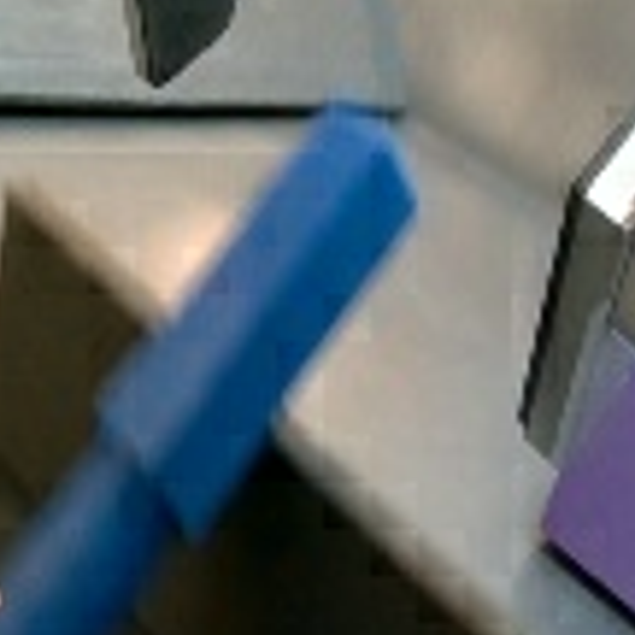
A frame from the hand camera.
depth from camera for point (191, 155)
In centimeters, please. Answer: 40.3 centimeters
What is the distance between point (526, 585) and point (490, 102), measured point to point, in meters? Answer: 0.367 meters
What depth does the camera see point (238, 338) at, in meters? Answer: 0.134 meters
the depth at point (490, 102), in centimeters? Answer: 57.3 centimeters
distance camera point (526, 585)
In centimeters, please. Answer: 24.3 centimeters
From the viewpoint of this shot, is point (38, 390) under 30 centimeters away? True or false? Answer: true
